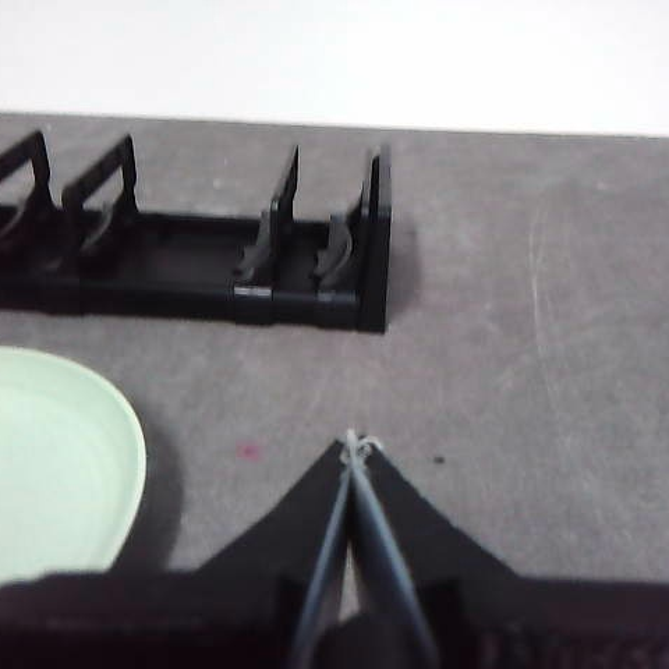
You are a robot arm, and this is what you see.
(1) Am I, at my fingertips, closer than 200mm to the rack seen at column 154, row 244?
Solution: No.
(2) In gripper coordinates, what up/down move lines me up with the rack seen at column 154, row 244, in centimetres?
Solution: 3.4cm down.
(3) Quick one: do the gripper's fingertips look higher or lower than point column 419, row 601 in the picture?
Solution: Higher.
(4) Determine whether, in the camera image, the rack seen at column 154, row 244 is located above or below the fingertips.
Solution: Above.
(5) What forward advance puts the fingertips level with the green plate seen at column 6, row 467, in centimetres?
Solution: 12.4cm.
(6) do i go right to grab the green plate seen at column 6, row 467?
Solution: No.
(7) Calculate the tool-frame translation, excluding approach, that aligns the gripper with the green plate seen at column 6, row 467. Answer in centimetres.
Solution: 15.5cm left, 8.4cm down.
